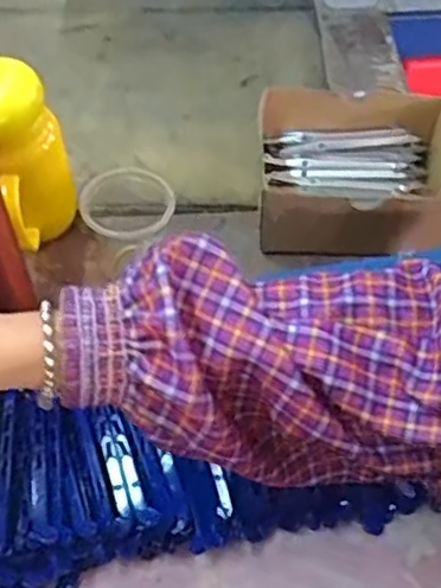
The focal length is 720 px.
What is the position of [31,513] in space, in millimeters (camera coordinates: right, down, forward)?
(-109, 127, 411)

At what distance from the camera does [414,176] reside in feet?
2.032

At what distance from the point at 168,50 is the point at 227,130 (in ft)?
0.389

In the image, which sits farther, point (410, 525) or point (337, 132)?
point (337, 132)

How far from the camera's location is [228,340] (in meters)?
0.319

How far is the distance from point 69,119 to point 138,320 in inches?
16.50

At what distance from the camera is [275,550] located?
1.453ft

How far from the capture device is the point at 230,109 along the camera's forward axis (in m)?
0.697

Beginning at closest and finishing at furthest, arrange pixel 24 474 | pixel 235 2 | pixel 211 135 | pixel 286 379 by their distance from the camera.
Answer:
pixel 286 379 → pixel 24 474 → pixel 211 135 → pixel 235 2

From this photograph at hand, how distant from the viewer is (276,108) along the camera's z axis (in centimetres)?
60.4

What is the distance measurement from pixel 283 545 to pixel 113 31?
0.534 meters

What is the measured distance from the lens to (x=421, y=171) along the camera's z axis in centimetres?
62.3

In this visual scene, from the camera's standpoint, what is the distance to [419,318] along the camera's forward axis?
1.074ft

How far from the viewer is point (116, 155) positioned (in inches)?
25.61

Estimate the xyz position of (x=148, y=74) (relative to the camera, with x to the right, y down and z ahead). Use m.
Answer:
(-0.068, -0.210, 0.715)

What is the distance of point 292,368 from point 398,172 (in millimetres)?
355

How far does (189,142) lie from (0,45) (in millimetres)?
216

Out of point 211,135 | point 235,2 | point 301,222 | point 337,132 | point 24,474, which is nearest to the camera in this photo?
point 24,474

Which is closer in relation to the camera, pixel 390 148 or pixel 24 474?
pixel 24 474

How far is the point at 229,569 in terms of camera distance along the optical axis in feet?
1.426

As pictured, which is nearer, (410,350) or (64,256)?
(410,350)

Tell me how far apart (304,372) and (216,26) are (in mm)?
519

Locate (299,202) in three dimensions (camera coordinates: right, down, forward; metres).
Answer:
(0.059, -0.068, 0.541)
